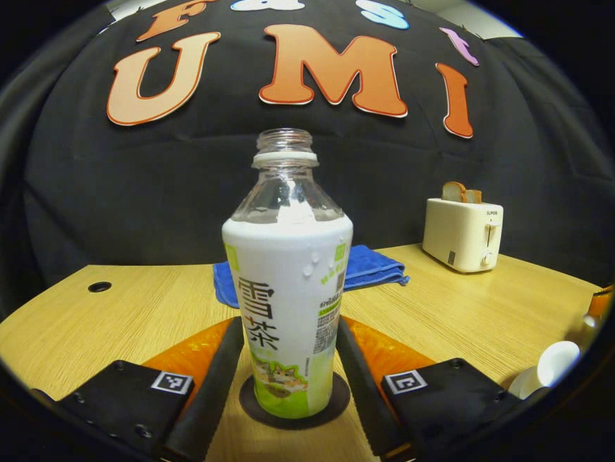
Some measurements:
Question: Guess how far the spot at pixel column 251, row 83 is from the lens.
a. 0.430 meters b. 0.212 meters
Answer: b

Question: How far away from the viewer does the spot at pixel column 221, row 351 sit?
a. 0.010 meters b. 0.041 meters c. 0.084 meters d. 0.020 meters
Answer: c

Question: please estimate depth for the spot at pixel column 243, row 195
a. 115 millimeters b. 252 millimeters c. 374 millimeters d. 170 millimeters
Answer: b

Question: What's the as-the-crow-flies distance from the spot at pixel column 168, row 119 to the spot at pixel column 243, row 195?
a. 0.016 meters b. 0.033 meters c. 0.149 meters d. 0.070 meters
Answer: c

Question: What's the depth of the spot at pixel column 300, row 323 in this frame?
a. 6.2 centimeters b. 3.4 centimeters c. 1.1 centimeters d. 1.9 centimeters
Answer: a

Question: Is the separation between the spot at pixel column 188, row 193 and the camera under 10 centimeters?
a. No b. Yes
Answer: a

